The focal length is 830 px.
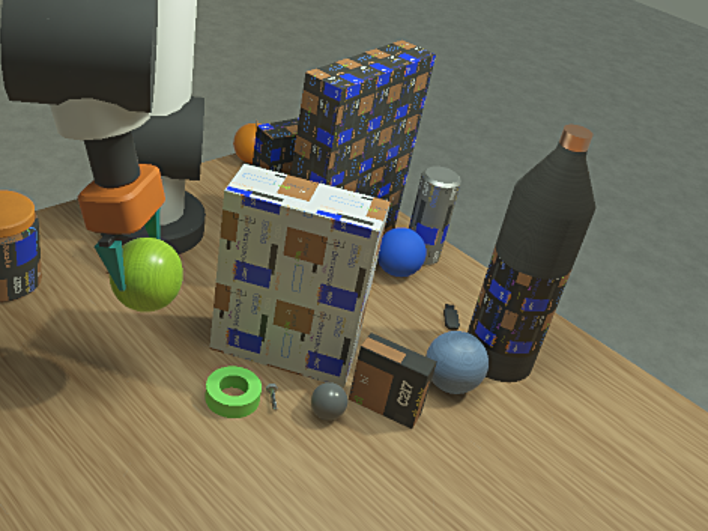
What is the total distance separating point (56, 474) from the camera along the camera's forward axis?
2.539ft

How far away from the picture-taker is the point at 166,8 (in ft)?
3.090

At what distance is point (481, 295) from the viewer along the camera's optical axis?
967 millimetres

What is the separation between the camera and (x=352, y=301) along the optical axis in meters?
0.866

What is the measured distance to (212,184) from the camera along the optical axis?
1241mm

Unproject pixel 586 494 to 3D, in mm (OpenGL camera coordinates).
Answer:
(242, -237, -871)

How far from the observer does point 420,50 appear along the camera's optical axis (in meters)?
1.028

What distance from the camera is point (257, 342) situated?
92.6cm

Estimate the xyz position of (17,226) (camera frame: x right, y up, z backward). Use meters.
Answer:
(-0.373, 0.043, -0.904)

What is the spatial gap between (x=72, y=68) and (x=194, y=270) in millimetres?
444

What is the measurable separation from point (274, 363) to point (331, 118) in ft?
0.929

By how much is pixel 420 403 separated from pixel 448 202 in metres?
0.322

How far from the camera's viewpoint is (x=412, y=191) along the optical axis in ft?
9.305

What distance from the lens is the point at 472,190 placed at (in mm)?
2916

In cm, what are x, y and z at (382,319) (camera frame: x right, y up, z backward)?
(3.6, -6.8, -104.7)
